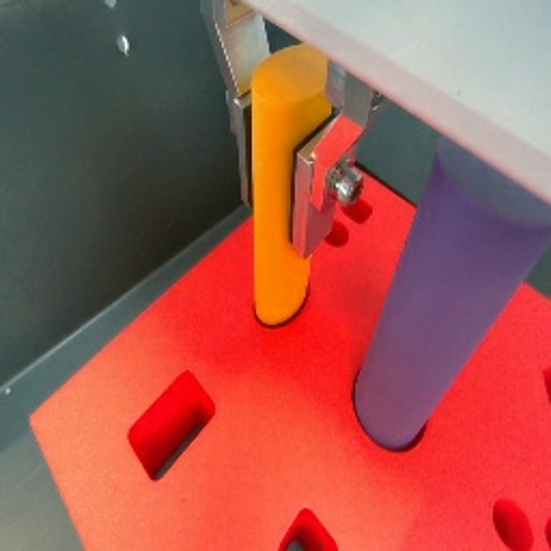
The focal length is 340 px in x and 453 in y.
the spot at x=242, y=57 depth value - 13.0 cm
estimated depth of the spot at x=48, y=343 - 22.2 cm
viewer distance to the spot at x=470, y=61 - 5.9 cm
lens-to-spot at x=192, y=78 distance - 24.0 cm
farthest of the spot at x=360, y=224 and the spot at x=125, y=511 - the spot at x=360, y=224
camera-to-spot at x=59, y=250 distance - 21.2 cm
